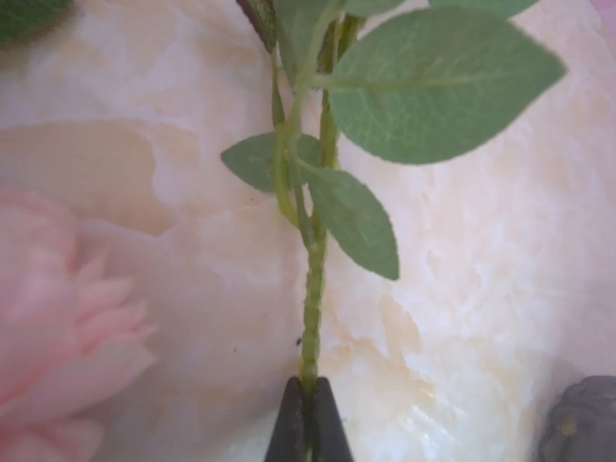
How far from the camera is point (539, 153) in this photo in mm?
163

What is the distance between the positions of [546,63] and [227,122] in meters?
0.078

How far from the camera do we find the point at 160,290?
8.4 centimetres

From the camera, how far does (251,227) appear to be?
95 mm

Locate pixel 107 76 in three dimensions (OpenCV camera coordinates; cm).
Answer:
(-5.3, -3.9, 7.9)

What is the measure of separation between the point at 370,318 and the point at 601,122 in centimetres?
20.6

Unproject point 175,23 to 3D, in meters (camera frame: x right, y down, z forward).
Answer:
(-0.039, -0.057, 0.086)

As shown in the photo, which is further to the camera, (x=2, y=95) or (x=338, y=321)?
(x=338, y=321)

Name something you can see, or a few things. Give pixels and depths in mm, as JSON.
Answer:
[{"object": "counter", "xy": [492, 281], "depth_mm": 144}]

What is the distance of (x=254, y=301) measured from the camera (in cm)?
9.5

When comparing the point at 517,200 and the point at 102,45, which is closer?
the point at 102,45

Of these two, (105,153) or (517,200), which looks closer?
(105,153)

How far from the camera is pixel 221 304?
0.298ft

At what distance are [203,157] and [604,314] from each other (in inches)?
9.75

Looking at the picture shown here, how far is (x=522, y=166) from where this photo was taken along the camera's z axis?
0.511 ft

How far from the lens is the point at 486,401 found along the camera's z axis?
0.142 m

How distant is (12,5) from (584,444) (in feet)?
0.824

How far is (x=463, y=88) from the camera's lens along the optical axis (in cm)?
6.0
